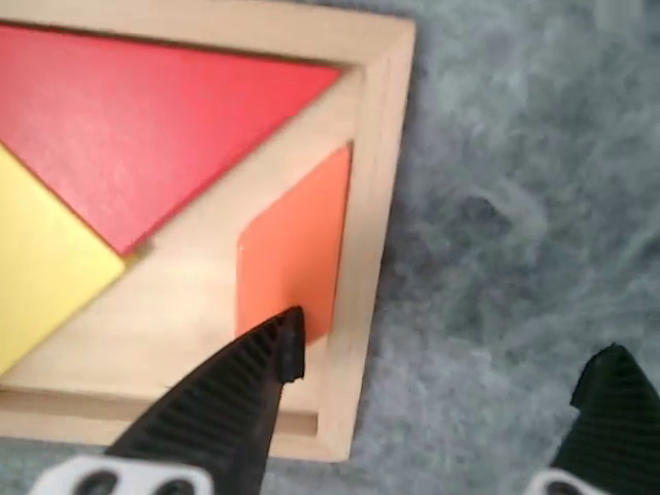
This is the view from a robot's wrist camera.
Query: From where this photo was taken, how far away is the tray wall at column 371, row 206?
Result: 4.3 inches.
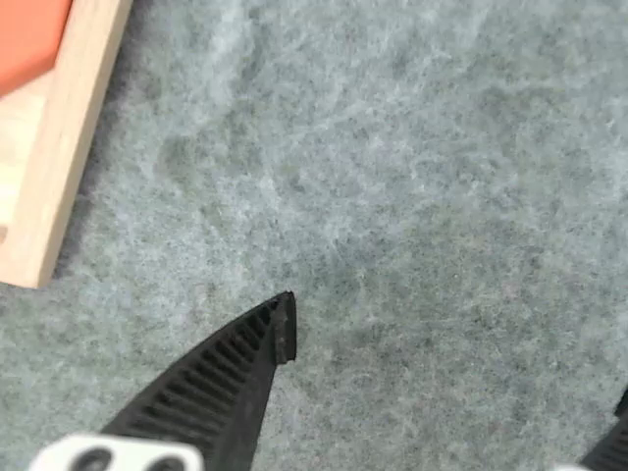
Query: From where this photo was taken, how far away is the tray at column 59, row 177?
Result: 4.6 inches.
